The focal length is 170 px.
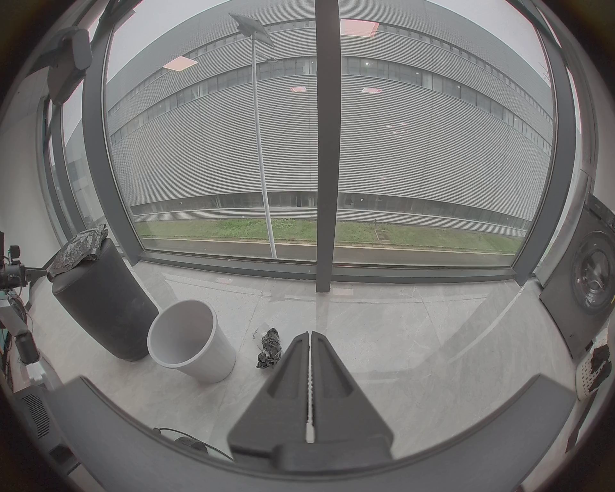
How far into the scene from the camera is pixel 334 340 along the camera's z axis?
576mm
